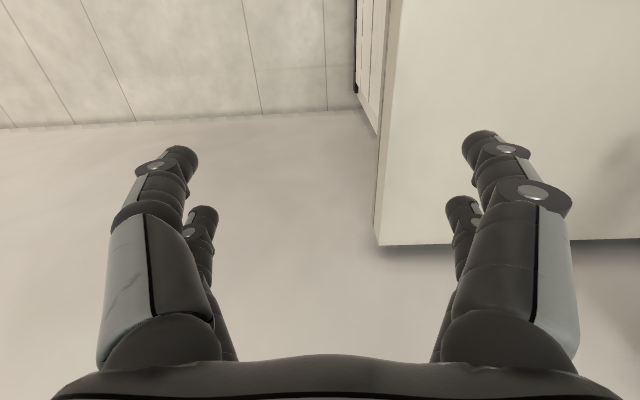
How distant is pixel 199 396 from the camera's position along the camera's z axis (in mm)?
31

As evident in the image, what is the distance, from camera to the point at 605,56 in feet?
0.751

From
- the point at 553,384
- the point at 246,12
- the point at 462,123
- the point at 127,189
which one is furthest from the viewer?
the point at 246,12

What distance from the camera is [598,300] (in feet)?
1.014

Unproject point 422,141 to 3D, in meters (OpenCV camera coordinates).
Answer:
(0.114, -0.065, 0.277)

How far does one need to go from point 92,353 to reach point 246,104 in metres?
1.035

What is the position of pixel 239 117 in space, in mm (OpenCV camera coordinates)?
(-363, -372, 1127)

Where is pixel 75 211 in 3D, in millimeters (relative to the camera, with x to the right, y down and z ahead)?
(-539, 25, 550)

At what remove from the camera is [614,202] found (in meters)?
0.317

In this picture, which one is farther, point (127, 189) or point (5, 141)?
point (5, 141)

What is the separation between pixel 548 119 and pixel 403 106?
154 millimetres

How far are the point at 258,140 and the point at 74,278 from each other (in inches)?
23.58

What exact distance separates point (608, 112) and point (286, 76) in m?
1.012

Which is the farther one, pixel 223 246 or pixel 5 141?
pixel 5 141

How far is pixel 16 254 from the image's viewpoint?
44.3 cm

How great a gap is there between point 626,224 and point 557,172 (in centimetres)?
15.3

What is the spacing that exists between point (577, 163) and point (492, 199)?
1.073 feet

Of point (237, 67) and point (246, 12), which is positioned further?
point (237, 67)

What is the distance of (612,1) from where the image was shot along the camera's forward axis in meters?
0.207

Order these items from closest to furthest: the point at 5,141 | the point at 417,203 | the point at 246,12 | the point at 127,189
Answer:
the point at 417,203 → the point at 127,189 → the point at 246,12 → the point at 5,141

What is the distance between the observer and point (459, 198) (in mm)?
136

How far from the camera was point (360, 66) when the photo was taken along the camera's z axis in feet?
2.758

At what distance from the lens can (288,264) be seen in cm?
38.7
